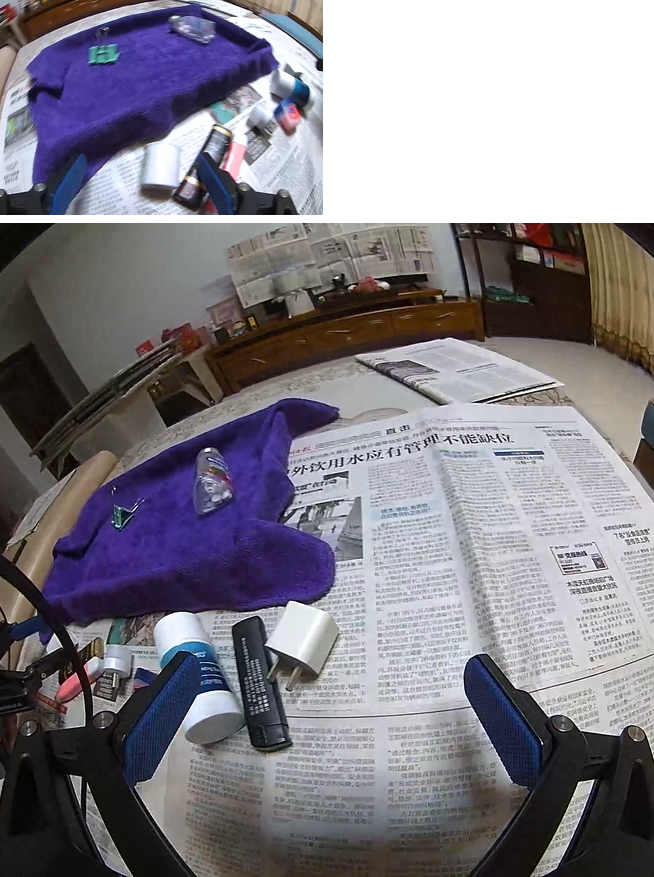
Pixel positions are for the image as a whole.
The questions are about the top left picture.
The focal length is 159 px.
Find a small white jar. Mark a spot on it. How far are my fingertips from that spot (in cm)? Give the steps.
Where the fingertips would meet: pixel (141, 153), depth ≈ 13.1 cm
Small white jar: pixel (161, 168), depth ≈ 10.3 cm
Forward = object depth - fingertip depth = 10.3 - 13.1 = -2.8 cm
Right of the fingertips ≈ 1.4 cm
Down from the fingertips ≈ 0.4 cm
Total distance = sqrt(forward^2 + right^2 + down^2) = sqrt((-2.8)^2 + 1.4^2 + 0.4^2) = 3.2 cm
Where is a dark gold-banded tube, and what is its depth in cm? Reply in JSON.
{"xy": [217, 141], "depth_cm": 12.8}
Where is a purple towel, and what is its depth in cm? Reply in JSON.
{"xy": [131, 77], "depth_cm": 19.7}
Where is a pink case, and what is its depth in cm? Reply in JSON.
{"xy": [234, 157], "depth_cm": 11.5}
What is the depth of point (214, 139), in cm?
13.0
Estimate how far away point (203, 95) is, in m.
0.145
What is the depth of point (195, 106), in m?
0.149
